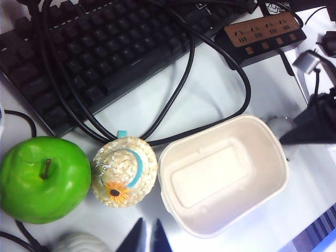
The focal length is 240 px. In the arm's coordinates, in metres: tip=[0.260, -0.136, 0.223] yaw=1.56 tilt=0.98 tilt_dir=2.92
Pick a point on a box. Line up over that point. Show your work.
Box: at (210, 176)
Going straight down, the gripper lands at: (108, 231)
Error right in the image ≈ 0.130 m
Error up in the image ≈ 0.075 m
Image right, in the arm's axes = (cos(yaw), sin(yaw)) = (cos(1.56), sin(1.56)) = (0.011, 1.000)
Image up, in the arm's axes = (-sin(yaw), cos(yaw)) = (-1.000, 0.011)
Move = error right · image right + error up · image up = 0.130 · (0.011, 1.000) + 0.075 · (-1.000, 0.011) = (-0.074, 0.131) m
New position = tip + move = (0.260, -0.136) + (-0.074, 0.131) = (0.186, -0.005) m
Distance to move = √((-0.074)² + 0.131²) = 0.150 m
Lined up to begin with (within 0.02 m)? 0.150 ≥ 0.02, so no
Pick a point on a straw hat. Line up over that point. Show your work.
Straw hat: at (124, 171)
Going straight down, the gripper lands at: (108, 231)
Error right in the image ≈ 0.003 m
Error up in the image ≈ 0.052 m
Image right, in the arm's axes = (cos(yaw), sin(yaw)) = (cos(1.56), sin(1.56)) = (0.011, 1.000)
Image up, in the arm's axes = (-sin(yaw), cos(yaw)) = (-1.000, 0.011)
Move = error right · image right + error up · image up = 0.003 · (0.011, 1.000) + 0.052 · (-1.000, 0.011) = (-0.052, 0.004) m
New position = tip + move = (0.260, -0.136) + (-0.052, 0.004) = (0.208, -0.132) m
Distance to move = √((-0.052)² + 0.004²) = 0.052 m
Lined up to begin with (within 0.02 m)? 0.052 ≥ 0.02, so no
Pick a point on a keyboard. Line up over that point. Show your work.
Keyboard: at (104, 47)
Going straight down, the gripper lands at: (108, 231)
Error right in the image ≈ -0.037 m
Error up in the image ≈ 0.212 m
Image right, in the arm's axes = (cos(yaw), sin(yaw)) = (cos(1.56), sin(1.56)) = (0.011, 1.000)
Image up, in the arm's axes = (-sin(yaw), cos(yaw)) = (-1.000, 0.011)
Move = error right · image right + error up · image up = -0.037 · (0.011, 1.000) + 0.212 · (-1.000, 0.011) = (-0.212, -0.035) m
New position = tip + move = (0.260, -0.136) + (-0.212, -0.035) = (0.048, -0.171) m
Distance to move = √((-0.212)² + (-0.035)²) = 0.215 m
Lined up to begin with (within 0.02 m)? 0.215 ≥ 0.02, so no
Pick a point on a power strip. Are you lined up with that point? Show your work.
Power strip: at (263, 31)
Going straight down, the gripper lands at: (108, 231)
Error right in the image ≈ 0.230 m
Error up in the image ≈ 0.346 m
Image right, in the arm's axes = (cos(yaw), sin(yaw)) = (cos(1.56), sin(1.56)) = (0.011, 1.000)
Image up, in the arm's axes = (-sin(yaw), cos(yaw)) = (-1.000, 0.011)
Move = error right · image right + error up · image up = 0.230 · (0.011, 1.000) + 0.346 · (-1.000, 0.011) = (-0.343, 0.234) m
New position = tip + move = (0.260, -0.136) + (-0.343, 0.234) = (-0.083, 0.098) m
Distance to move = √((-0.343)² + 0.234²) = 0.415 m
Lined up (within 0.02 m)? 0.415 ≥ 0.02, so no
